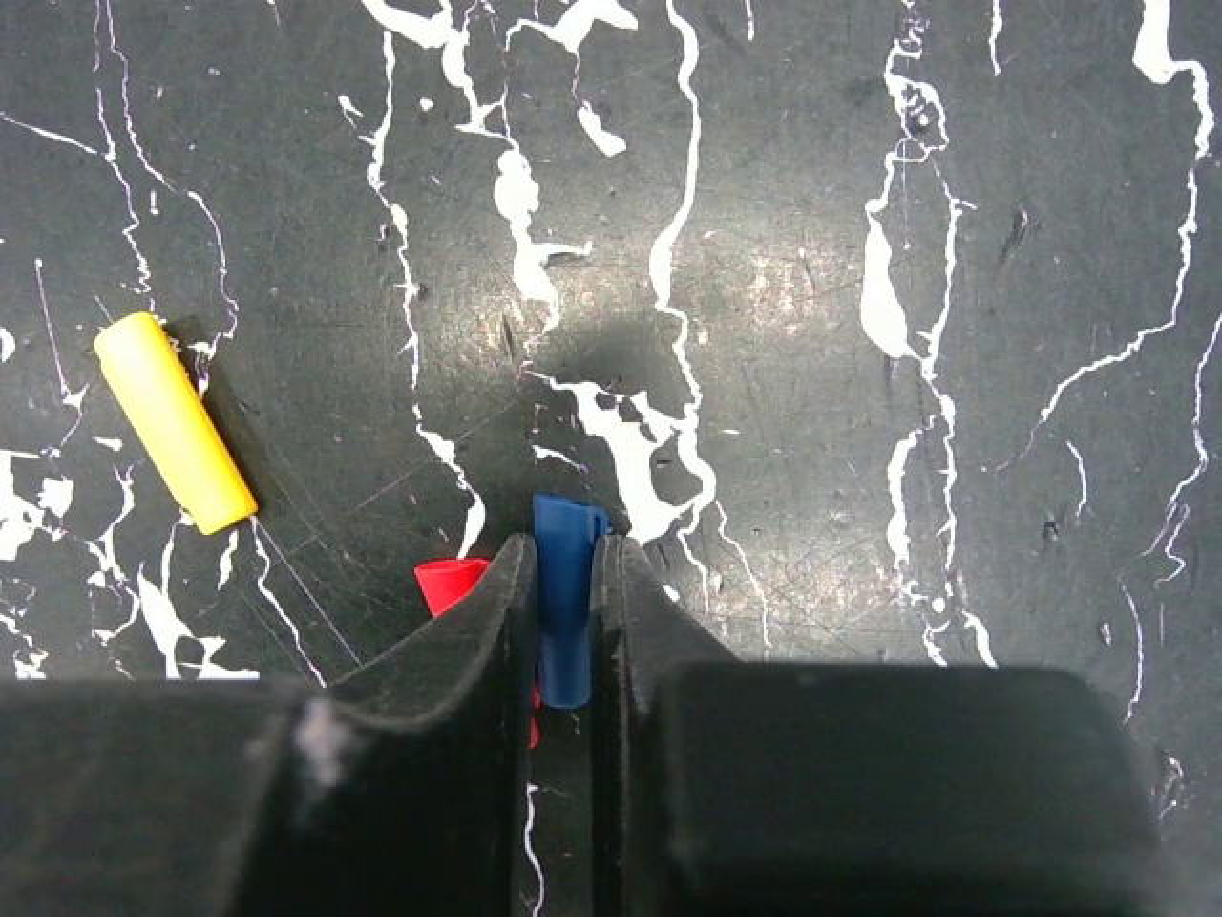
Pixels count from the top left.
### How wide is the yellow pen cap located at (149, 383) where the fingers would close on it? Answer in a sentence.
The width of the yellow pen cap located at (149, 383) is 1.3 centimetres.

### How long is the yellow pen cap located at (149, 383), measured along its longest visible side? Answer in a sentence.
In real life, the yellow pen cap located at (149, 383) is about 4.1 centimetres long.

